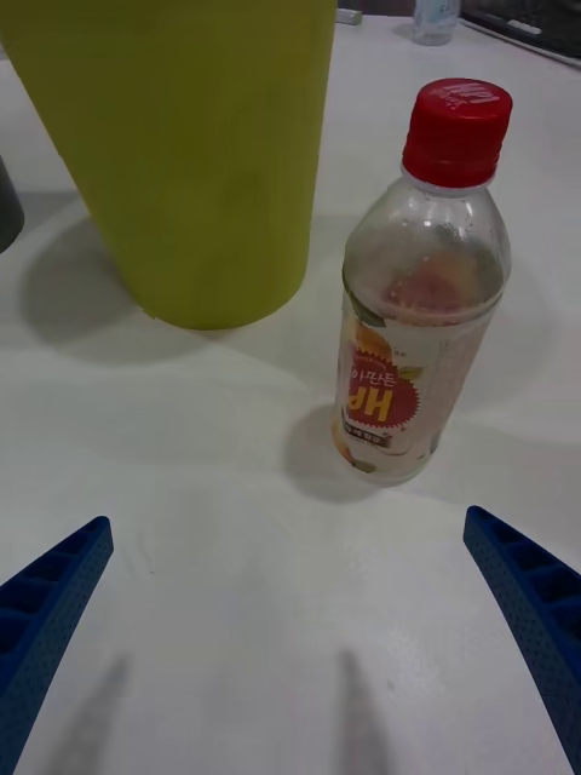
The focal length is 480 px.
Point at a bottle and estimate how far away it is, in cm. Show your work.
Location: (418, 302)
Opposite edges: (345, 245), (496, 311)
Size in the image = √((496 - 345)² + (311 - 245)²) = 165 px
Physical size ≈ 6.5 cm
Distance = focal length × physical size / size in the image = 480 × 6.5 / 165 = 18.9 cm
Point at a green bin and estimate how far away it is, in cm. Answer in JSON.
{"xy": [182, 147], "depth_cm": 25.2}
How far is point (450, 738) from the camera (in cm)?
21.2
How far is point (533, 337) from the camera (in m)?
0.354
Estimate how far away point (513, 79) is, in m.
0.612
